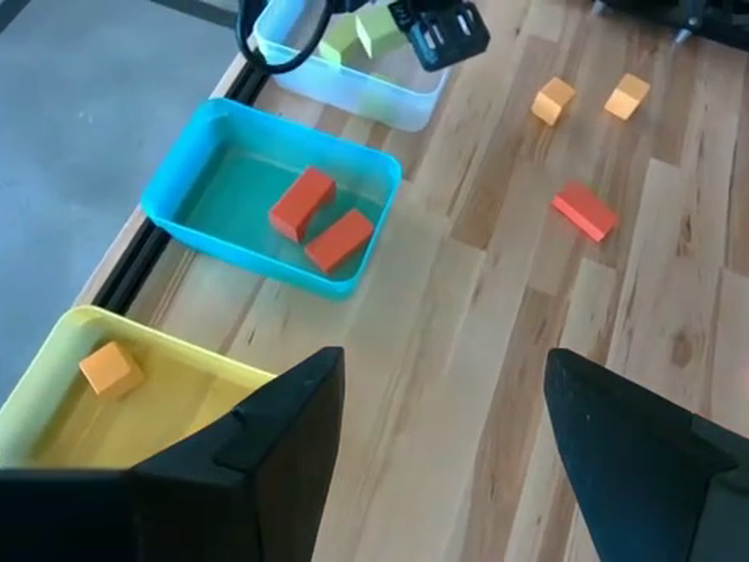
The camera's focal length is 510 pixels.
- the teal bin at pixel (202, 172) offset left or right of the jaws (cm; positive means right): -20.2
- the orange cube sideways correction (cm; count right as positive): -23.7
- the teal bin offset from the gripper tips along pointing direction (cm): 37.7
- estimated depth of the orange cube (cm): 38.0
